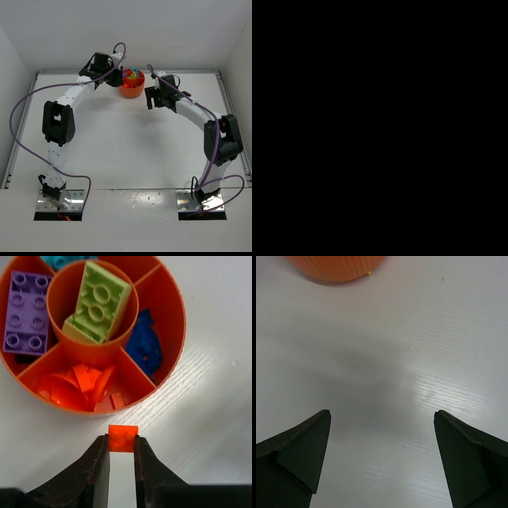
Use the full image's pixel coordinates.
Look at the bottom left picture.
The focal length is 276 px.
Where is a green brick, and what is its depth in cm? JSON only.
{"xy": [98, 302], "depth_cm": 20.0}
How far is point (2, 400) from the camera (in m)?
0.28
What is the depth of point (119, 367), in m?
0.25
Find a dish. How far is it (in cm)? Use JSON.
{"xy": [178, 317], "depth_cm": 23.2}
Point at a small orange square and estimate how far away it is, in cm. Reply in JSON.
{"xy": [123, 437], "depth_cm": 14.4}
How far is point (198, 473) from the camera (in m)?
0.31
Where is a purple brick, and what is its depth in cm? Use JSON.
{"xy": [27, 312], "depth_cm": 20.6}
